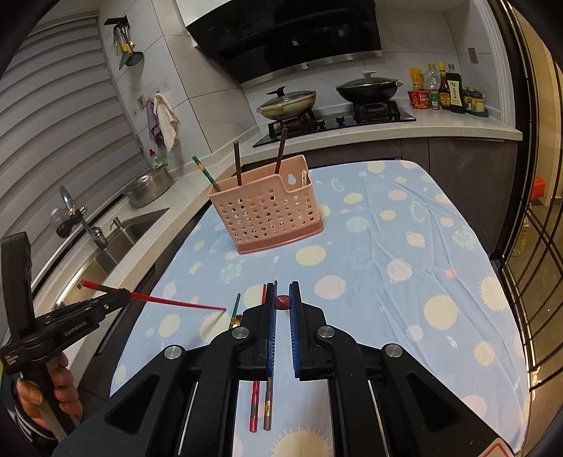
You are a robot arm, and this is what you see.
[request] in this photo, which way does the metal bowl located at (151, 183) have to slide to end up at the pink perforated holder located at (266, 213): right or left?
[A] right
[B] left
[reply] A
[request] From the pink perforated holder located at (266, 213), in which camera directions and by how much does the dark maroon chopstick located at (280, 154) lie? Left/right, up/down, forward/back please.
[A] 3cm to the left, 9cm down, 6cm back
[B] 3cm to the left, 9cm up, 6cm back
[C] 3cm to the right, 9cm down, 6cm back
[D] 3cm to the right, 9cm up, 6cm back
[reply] D
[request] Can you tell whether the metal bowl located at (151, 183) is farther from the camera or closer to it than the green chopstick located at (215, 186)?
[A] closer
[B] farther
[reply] B
